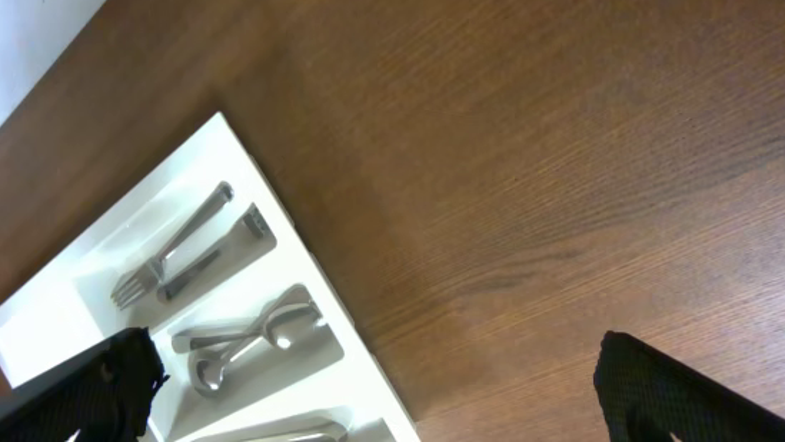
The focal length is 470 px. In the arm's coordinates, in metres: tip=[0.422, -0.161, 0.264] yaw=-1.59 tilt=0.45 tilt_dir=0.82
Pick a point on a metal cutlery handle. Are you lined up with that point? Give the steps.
Metal cutlery handle: at (220, 198)
Where the gripper would land: (499, 185)
Error right in the image ≈ -0.249 m
Error up in the image ≈ -0.024 m
Image right, in the arm's axes = (cos(yaw), sin(yaw)) = (cos(-1.59), sin(-1.59)) = (-0.019, -1.000)
Image up, in the arm's axes = (-sin(yaw), cos(yaw)) = (1.000, -0.019)
Move = error right × image right + error up × image up = -0.249 × (-0.019, -1.000) + (-0.024) × (1.000, -0.019) = (-0.019, 0.249) m
Target = tip + move = (0.422, -0.161) + (-0.019, 0.249) = (0.403, 0.088) m
Distance to move = √((-0.019)² + 0.249²) = 0.250 m
Lined up (within 0.02 m)? 0.250 ≥ 0.02, so no
